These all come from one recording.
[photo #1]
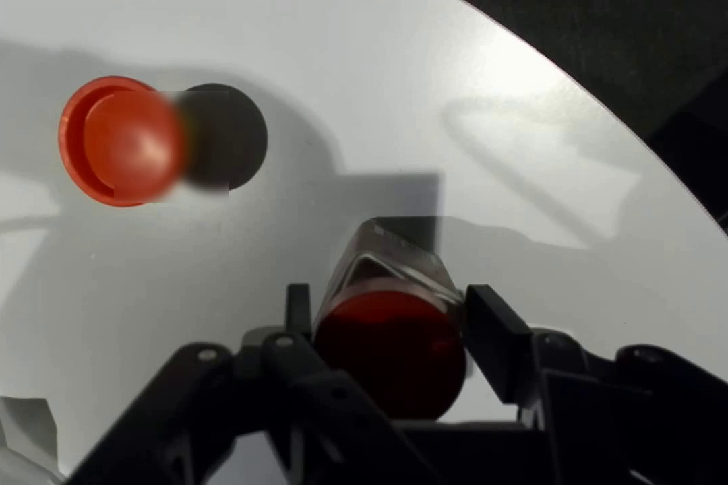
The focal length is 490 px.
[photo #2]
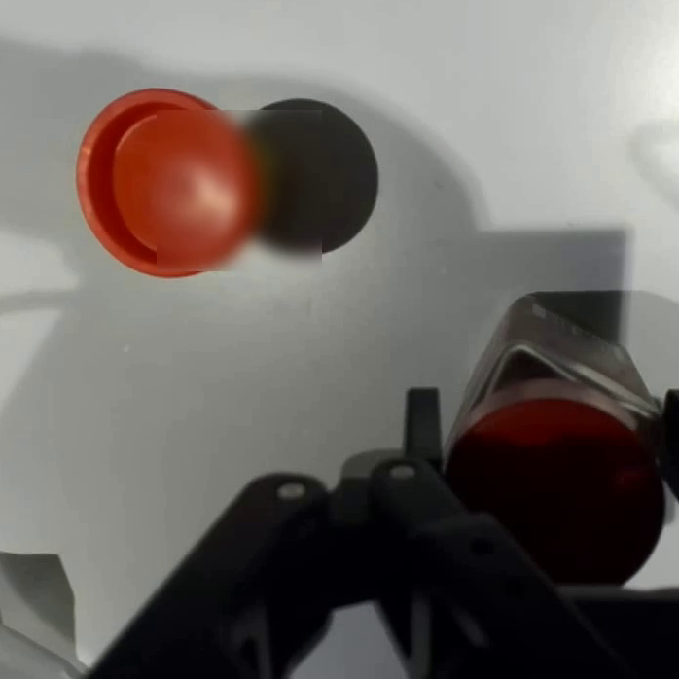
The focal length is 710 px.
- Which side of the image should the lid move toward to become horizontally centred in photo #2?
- Right
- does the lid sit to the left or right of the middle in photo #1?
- Left
